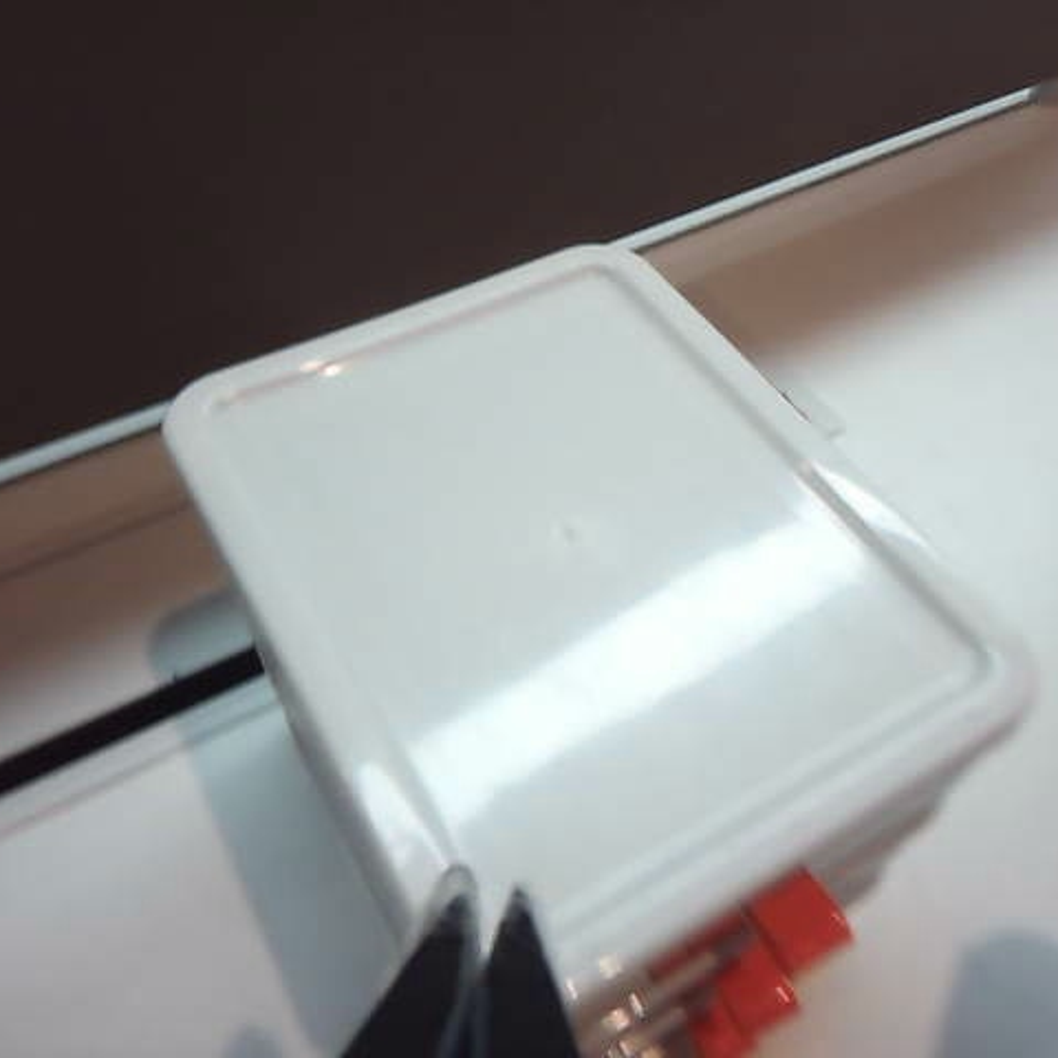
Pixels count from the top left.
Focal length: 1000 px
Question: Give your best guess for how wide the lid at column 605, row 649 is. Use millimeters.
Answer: Approx. 132 millimeters

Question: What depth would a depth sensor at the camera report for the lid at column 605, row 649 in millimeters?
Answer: Approx. 198 millimeters

